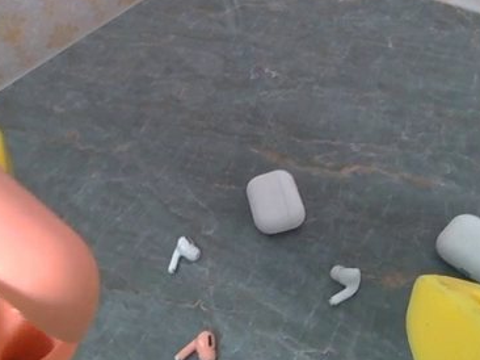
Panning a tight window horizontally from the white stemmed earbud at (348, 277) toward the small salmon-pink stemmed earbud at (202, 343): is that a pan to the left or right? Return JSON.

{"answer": "left"}

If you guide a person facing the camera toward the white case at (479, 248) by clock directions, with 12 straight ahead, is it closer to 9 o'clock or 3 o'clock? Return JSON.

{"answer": "9 o'clock"}

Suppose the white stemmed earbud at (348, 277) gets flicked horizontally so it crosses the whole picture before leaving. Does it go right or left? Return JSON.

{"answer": "left"}

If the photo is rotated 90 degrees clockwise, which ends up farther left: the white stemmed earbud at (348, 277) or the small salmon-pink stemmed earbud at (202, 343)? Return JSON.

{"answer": "the small salmon-pink stemmed earbud"}

